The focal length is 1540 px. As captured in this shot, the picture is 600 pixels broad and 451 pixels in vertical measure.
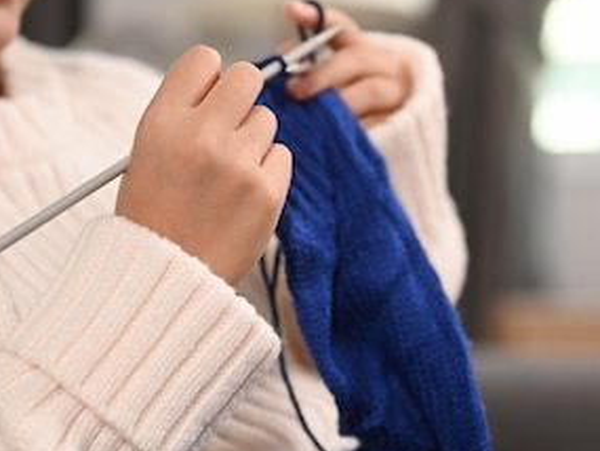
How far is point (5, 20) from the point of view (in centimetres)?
110

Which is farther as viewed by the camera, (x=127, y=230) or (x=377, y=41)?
(x=377, y=41)

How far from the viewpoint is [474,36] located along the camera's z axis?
2912mm

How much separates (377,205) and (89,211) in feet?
0.68

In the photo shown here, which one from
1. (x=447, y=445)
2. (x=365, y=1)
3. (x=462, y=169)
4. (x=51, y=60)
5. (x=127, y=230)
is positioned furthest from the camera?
(x=462, y=169)

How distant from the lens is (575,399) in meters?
1.36

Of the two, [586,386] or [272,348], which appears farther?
[586,386]

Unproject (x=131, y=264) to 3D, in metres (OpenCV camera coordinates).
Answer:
(-0.09, 0.02, 0.80)

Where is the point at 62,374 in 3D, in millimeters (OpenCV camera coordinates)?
(-121, 75, 785)

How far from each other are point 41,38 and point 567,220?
116 centimetres

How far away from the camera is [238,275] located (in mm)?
827

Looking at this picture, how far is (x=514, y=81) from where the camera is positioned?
115 inches

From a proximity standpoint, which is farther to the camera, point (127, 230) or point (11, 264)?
point (11, 264)

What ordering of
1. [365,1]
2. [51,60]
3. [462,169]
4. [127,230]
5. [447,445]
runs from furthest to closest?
1. [462,169]
2. [365,1]
3. [51,60]
4. [447,445]
5. [127,230]

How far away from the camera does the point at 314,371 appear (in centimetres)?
114

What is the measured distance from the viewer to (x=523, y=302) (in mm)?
2810

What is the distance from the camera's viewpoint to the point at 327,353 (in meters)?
0.95

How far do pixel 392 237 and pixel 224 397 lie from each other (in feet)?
0.76

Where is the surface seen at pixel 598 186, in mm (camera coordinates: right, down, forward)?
(629, -82, 3236)

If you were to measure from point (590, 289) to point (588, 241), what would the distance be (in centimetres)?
10

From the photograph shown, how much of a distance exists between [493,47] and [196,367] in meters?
2.17

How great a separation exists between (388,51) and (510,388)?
37 cm

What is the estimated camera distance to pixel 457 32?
2907 millimetres
